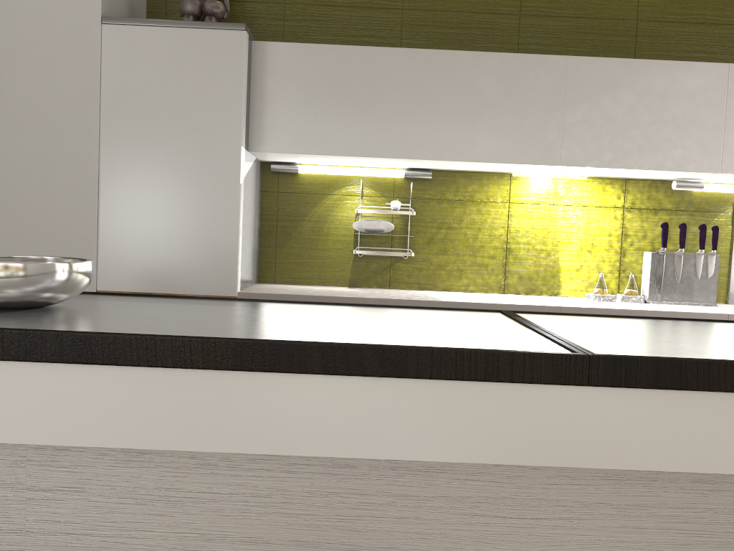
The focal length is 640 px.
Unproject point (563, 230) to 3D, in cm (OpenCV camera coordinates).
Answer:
(89, -20, 287)

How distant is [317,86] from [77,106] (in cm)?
90

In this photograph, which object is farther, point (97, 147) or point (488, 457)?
point (97, 147)

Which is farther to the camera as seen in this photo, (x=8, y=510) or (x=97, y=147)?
(x=97, y=147)

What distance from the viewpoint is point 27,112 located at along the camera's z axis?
93.3 inches

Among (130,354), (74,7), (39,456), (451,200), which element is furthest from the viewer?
(451,200)

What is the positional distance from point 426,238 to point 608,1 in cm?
132

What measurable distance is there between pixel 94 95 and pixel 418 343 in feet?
6.02

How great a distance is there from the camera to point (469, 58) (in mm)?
2498

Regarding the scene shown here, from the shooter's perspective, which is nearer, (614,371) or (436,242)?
(614,371)

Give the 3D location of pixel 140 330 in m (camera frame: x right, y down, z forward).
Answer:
(-0.41, 0.10, 1.14)

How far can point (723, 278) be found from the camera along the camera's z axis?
2.89 m

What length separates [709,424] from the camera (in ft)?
3.55

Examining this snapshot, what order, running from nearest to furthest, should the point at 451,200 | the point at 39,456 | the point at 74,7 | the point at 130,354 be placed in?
the point at 130,354 → the point at 39,456 → the point at 74,7 → the point at 451,200

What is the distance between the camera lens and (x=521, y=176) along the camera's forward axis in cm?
285

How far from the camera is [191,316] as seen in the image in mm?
1349

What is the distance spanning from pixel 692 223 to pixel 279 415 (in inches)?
97.1

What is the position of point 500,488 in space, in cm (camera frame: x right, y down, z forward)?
(27, 43, 130)

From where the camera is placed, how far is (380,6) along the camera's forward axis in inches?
111

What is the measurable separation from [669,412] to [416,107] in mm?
1716

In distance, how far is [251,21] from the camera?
281 centimetres

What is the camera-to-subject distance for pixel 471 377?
107cm

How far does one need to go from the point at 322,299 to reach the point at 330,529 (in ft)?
3.96
